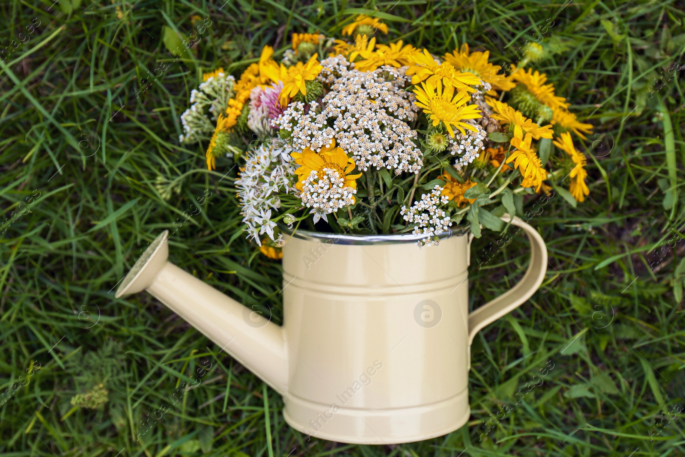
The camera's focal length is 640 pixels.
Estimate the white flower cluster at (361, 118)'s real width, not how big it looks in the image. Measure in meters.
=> 0.078 m.
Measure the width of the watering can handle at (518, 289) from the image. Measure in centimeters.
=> 5.9 cm.
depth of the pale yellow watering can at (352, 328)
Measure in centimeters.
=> 43.2 cm.
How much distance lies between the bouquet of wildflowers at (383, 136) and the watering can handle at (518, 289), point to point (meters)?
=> 0.183 m.
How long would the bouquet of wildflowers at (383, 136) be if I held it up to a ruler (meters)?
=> 0.254 m.
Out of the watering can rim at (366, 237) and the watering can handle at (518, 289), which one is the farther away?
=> The watering can handle.
